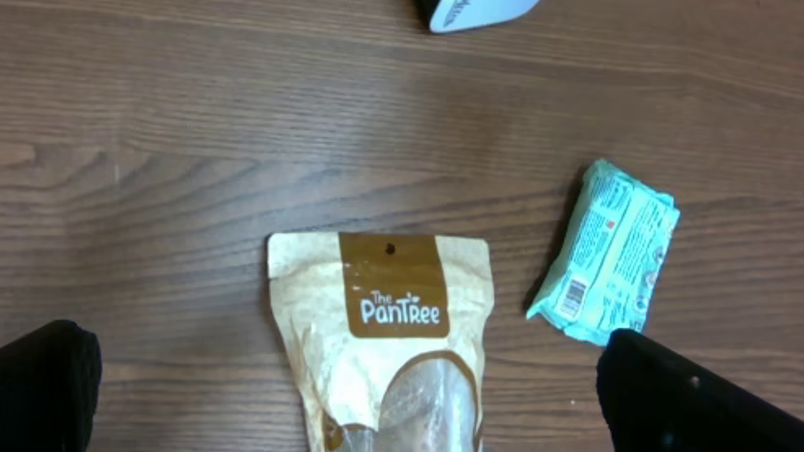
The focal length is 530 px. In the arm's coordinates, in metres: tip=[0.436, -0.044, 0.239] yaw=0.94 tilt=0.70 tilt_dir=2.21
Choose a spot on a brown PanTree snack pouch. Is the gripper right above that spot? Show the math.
Brown PanTree snack pouch: at (380, 296)
Going straight down, the gripper lands at: (245, 297)
Offset right in the image ≈ 0.076 m
Offset up in the image ≈ 0.002 m
Image right, in the arm's axes = (cos(yaw), sin(yaw)) = (cos(0.94), sin(0.94)) = (0.590, 0.808)
Image up, in the arm's axes = (-sin(yaw), cos(yaw)) = (-0.808, 0.590)
Move = offset right · image right + offset up · image up = 0.076 · (0.590, 0.808) + 0.002 · (-0.808, 0.590) = (0.043, 0.063) m
Target = tip + move = (0.436, -0.044) + (0.043, 0.063) = (0.479, 0.019) m
Length of the move = √(0.043² + 0.063²) = 0.076 m
Lined up (within 0.02 m)? 0.076 ≥ 0.02, so no
